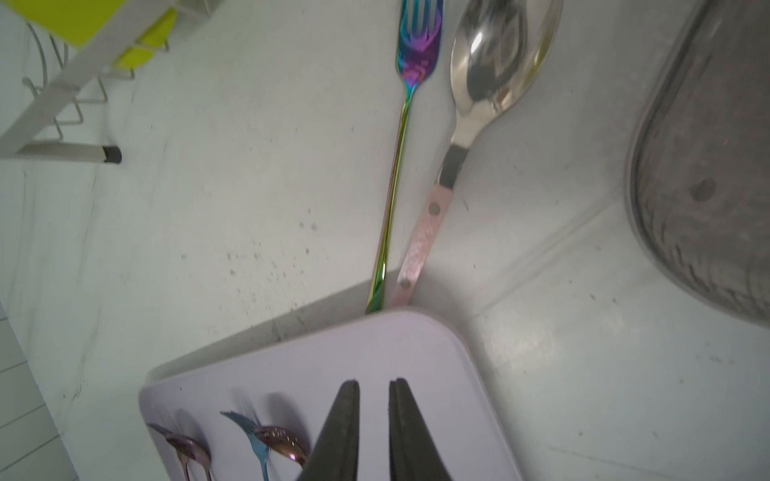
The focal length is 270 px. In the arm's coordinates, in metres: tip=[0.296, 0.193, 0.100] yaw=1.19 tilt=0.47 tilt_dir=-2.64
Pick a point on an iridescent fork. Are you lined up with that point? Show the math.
Iridescent fork: pixel (418, 32)
Where the gripper would land: (424, 308)
Offset right in the picture ≈ -0.009 m
Offset up in the picture ≈ 0.144 m
Picture right, in the arm's axes = (cos(yaw), sin(yaw)) = (cos(1.19), sin(1.19)) = (0.372, 0.928)
Picture up, in the arm's axes = (-sin(yaw), cos(yaw)) = (-0.928, 0.372)
Move = offset right * picture right + offset up * picture up = -0.009 * (0.372, 0.928) + 0.144 * (-0.928, 0.372) = (-0.137, 0.045) m
Goal = tip + move = (0.296, 0.193) + (-0.137, 0.045) = (0.159, 0.238) m
Distance to move = sqrt((-0.137)^2 + 0.045^2) = 0.144 m
Lined up (within 0.02 m)? 0.144 >= 0.02, so no
